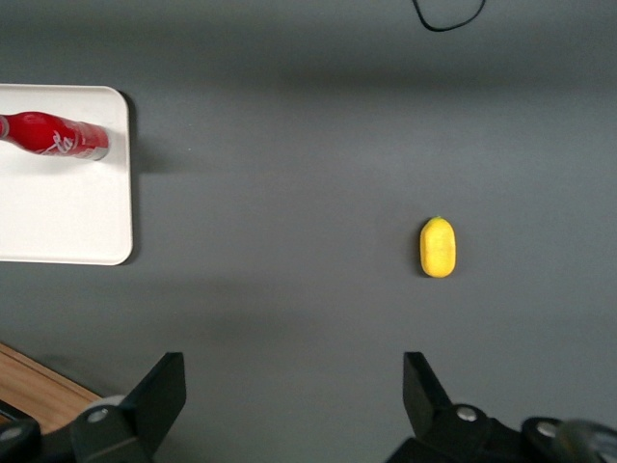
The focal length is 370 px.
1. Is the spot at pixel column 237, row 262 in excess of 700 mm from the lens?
nope
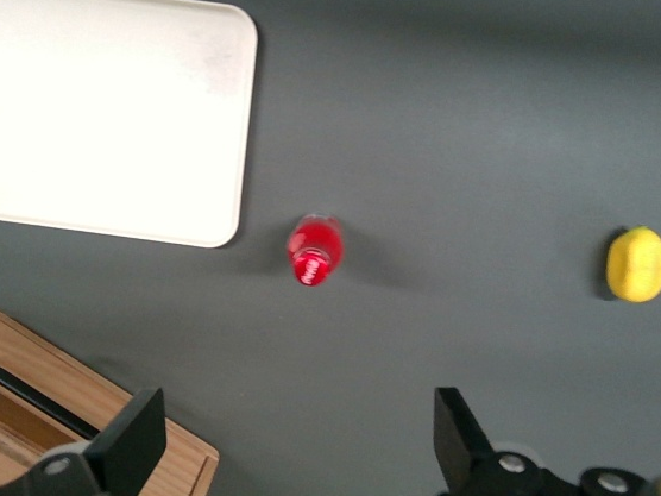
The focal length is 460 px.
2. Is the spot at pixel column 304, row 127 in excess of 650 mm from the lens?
nope
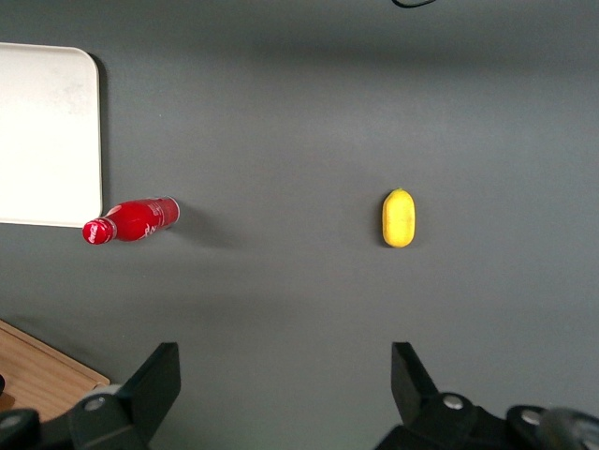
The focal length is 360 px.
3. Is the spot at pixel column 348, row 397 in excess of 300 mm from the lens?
yep
